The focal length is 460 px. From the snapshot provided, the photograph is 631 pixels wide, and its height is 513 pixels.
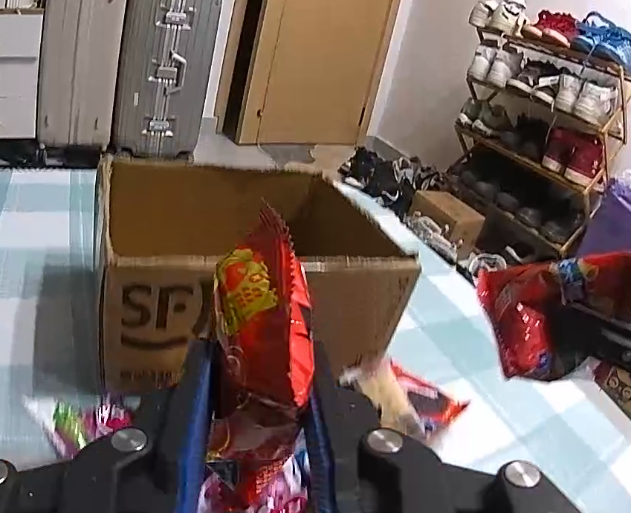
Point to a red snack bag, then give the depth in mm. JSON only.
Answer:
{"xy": [264, 320], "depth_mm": 103}

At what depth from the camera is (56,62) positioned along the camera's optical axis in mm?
1338

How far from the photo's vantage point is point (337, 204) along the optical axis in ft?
1.293

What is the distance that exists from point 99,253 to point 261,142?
2.086 m

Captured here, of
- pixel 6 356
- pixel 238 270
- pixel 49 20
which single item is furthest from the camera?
pixel 49 20

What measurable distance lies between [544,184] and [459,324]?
1.446 meters

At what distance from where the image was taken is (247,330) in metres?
0.101

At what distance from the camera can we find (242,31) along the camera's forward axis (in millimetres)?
2038

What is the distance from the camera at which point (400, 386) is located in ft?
1.028

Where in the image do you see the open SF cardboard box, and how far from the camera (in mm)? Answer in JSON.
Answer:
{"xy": [153, 230], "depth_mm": 378}

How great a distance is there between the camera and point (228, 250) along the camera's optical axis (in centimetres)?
41.8

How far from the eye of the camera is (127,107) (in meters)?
1.557

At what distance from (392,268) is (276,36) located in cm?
198.7

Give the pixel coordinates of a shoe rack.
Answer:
(533, 106)

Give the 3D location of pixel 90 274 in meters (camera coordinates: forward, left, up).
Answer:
(0.368, 0.197, -0.018)

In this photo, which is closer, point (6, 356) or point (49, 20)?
point (6, 356)

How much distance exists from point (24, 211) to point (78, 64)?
4.161 feet

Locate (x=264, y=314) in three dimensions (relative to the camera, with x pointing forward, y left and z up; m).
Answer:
(0.104, 0.011, -0.013)

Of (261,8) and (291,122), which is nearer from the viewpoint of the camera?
(261,8)

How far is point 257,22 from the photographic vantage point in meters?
1.934
